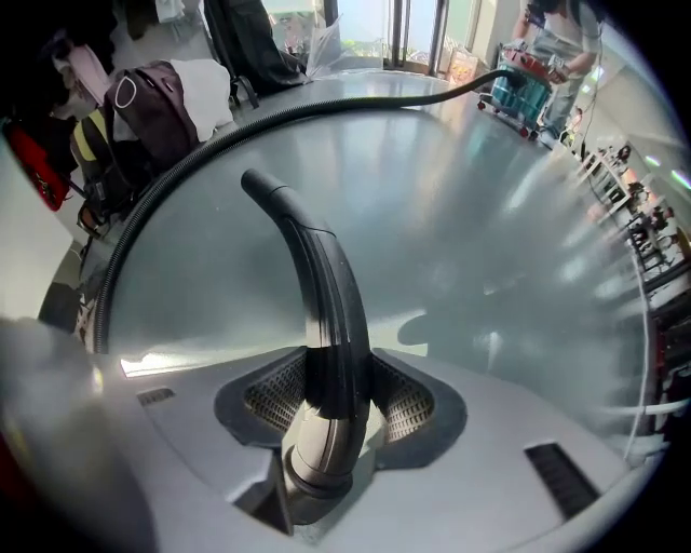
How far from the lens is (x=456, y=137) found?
1.000 feet

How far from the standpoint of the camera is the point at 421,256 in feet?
0.602

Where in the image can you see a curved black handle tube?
[323,282]

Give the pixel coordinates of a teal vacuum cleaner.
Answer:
(519,93)

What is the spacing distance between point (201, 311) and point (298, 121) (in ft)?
1.636

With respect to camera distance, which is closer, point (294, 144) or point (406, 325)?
point (406, 325)

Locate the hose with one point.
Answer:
[216,146]

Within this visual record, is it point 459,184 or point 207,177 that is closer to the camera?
point 459,184

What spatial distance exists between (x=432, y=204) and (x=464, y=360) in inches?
8.11

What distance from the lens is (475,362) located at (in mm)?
133

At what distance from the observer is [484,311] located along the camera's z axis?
0.496ft

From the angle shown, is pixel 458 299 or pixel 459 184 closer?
pixel 458 299

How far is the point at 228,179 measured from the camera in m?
0.261

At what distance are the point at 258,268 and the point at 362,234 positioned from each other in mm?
133

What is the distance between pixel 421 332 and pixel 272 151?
0.412 meters

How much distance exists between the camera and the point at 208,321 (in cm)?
16.3

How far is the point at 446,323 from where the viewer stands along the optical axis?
0.494ft

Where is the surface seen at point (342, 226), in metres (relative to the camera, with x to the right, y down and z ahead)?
(0.001, -0.057, 0.202)

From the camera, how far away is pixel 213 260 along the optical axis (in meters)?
0.195

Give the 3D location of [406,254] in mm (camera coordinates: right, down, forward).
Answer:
(76, -20, 185)
